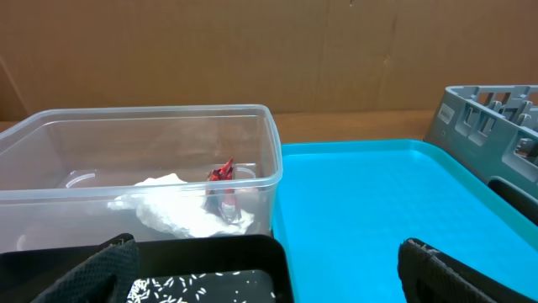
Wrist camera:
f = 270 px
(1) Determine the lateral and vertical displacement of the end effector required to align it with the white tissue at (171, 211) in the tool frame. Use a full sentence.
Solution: The gripper should go 93 mm to the left and 90 mm down.
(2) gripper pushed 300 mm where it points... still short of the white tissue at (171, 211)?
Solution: no
